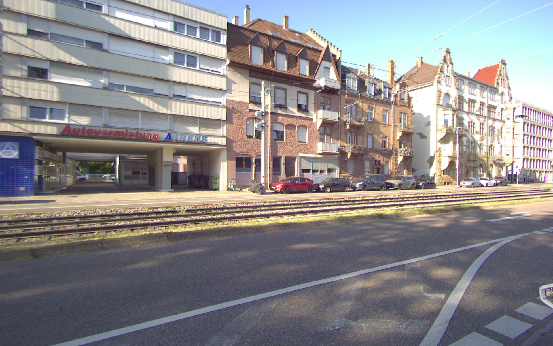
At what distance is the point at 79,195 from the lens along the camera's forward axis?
19.4 m

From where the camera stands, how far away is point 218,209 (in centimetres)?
1232

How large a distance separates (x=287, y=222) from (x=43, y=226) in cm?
793

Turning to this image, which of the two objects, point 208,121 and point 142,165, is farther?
point 142,165

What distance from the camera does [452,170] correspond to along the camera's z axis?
4852cm

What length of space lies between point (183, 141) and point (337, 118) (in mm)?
18663

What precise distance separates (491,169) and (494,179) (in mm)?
9740

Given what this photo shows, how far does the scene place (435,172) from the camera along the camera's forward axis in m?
45.8

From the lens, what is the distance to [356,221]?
8.72m

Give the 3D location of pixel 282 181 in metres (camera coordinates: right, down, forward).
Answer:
(0.37, 0.53, 25.34)

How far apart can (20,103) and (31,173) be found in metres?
4.64

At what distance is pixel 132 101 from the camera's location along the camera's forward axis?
22846mm

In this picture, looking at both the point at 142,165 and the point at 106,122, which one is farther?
the point at 142,165

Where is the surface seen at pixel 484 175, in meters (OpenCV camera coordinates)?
(34.31, 0.02, 47.17)

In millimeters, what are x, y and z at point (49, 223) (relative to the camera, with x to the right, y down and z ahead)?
(-7476, 1531, 9270)

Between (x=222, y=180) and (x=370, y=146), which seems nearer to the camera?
(x=222, y=180)

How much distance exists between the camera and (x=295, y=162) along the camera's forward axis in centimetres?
3154

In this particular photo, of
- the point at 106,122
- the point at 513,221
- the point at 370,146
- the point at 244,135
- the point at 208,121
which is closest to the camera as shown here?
the point at 513,221

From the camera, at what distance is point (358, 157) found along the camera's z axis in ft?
120

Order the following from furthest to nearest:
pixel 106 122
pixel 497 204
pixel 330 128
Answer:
pixel 330 128 > pixel 106 122 > pixel 497 204

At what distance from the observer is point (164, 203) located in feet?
48.9

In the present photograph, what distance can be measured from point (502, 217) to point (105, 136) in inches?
980

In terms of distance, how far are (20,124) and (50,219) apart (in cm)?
1372
